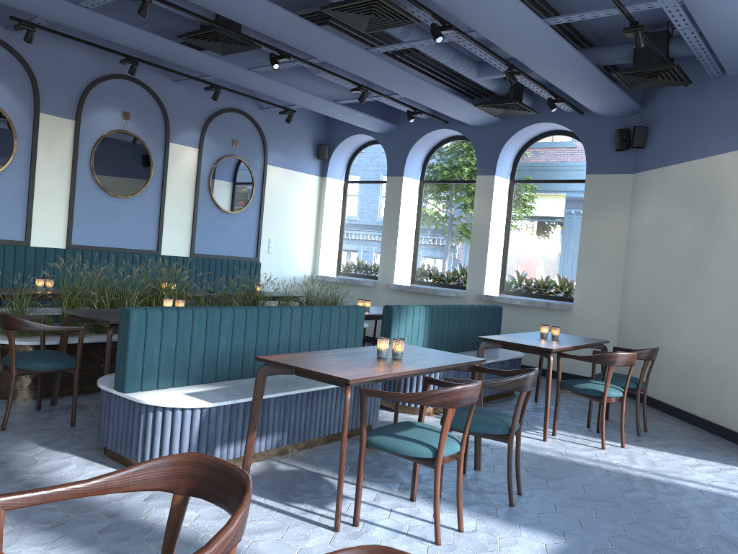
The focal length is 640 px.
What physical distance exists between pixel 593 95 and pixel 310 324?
14.4ft

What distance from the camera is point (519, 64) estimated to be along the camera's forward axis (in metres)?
7.14

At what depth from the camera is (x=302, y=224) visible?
10.8m

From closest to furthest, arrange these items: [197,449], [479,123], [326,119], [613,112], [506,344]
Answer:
1. [197,449]
2. [506,344]
3. [613,112]
4. [479,123]
5. [326,119]

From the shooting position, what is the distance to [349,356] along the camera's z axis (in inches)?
153

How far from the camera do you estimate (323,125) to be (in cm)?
1100

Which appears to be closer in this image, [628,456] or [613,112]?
[628,456]

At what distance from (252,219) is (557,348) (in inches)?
232

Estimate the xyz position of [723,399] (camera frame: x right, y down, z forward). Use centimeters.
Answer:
(330, 114, 594)

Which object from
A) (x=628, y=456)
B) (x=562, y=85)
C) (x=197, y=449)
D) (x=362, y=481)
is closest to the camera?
(x=362, y=481)

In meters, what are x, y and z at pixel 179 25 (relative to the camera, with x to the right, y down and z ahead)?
(-2.25, -2.97, 7.57)

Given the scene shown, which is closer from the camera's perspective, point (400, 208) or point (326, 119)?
point (400, 208)

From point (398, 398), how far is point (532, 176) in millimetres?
6814

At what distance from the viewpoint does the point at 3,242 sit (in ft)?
23.3

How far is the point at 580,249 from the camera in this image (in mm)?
8255

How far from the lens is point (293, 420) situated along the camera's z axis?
426 cm

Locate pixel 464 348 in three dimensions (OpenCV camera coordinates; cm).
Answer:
(102, 77, 683)

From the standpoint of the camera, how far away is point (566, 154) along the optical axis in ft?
29.3

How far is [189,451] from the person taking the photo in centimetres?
366

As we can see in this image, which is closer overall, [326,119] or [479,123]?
[479,123]

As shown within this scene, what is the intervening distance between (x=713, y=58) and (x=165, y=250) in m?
6.82

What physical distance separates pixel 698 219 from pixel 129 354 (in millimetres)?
5635

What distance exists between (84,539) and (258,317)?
1926mm
